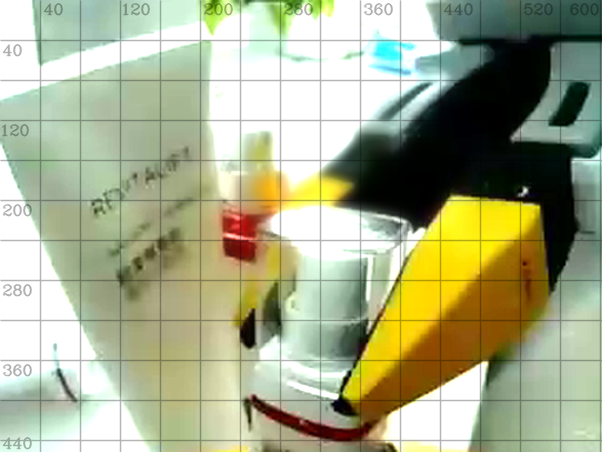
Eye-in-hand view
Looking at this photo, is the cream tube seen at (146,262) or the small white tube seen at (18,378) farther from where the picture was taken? Probably the small white tube.
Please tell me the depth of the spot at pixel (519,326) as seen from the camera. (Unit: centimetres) Roughly 8.5 centimeters from the viewpoint.
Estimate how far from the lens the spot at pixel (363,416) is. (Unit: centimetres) Roughly 7.8 centimeters from the viewpoint.
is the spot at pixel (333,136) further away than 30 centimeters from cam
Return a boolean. True
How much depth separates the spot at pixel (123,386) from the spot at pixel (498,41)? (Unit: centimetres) The gap is 3.1 centimeters.
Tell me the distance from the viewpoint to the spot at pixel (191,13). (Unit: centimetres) I'd estimate 270.9 centimeters.
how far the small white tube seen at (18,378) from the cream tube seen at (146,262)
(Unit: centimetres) 16.4 centimeters
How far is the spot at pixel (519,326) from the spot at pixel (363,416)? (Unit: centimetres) It comes to 3.8 centimeters.
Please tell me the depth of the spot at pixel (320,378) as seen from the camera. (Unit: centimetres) Depth: 8.5 centimeters.
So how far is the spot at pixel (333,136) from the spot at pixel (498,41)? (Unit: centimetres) It's about 42.7 centimeters.
